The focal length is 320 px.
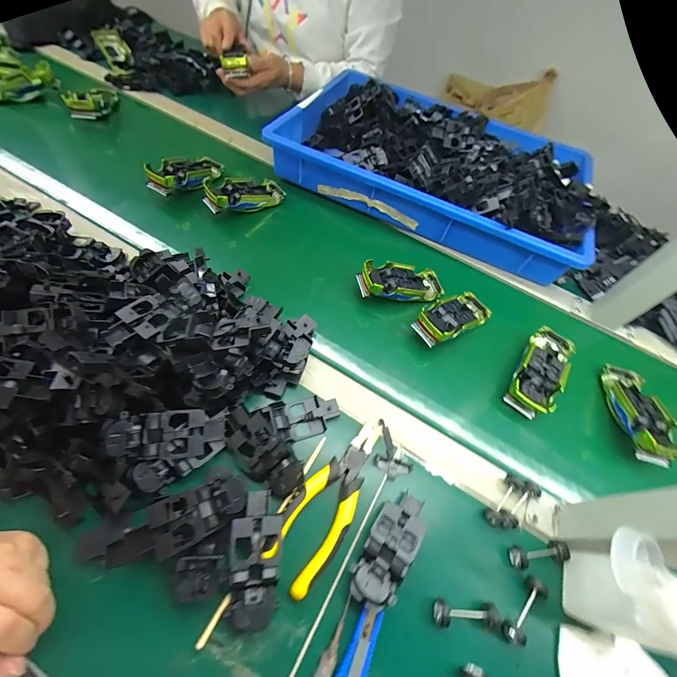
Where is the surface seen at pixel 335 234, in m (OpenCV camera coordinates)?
(-0.005, -0.186, 0.565)

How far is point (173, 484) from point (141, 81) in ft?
2.565

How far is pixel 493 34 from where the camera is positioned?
40.56 inches

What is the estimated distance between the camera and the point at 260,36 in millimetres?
738

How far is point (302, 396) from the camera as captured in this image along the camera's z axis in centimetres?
37.3

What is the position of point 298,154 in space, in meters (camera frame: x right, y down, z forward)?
(-0.063, -0.292, 0.501)

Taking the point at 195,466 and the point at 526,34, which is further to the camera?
the point at 526,34

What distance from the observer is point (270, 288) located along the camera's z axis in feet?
2.009

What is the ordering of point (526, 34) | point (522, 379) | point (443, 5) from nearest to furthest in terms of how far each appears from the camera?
point (522, 379)
point (443, 5)
point (526, 34)

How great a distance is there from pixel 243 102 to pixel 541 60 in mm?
1222

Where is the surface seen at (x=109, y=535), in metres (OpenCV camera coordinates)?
(-0.199, 0.171, 0.275)

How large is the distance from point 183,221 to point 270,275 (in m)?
0.171

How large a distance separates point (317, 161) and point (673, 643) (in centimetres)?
63.3

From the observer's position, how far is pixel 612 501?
0.939 ft

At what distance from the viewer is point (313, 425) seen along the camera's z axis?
14.07 inches

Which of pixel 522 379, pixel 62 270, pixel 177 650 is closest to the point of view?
pixel 177 650

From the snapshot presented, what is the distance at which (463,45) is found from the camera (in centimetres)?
100.5

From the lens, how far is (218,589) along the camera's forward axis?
265 millimetres

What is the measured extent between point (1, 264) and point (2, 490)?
0.217m

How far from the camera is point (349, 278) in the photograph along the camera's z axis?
0.471 m

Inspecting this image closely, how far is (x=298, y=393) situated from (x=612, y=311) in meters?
0.480

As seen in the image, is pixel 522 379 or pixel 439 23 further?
pixel 439 23
